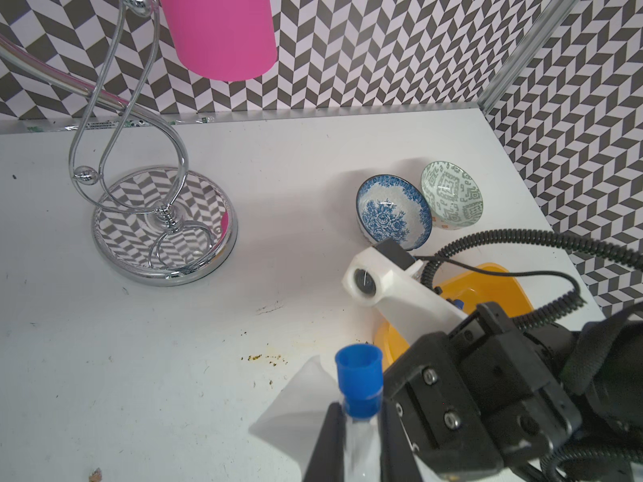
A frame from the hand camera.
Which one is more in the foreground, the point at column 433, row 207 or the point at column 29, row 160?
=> point at column 29, row 160
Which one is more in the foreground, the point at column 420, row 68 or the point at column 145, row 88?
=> point at column 145, row 88
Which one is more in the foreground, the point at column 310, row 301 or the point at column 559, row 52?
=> point at column 310, row 301
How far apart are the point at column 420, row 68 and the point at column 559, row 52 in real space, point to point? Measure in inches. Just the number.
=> 11.4
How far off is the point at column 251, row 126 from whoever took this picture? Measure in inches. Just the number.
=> 18.3
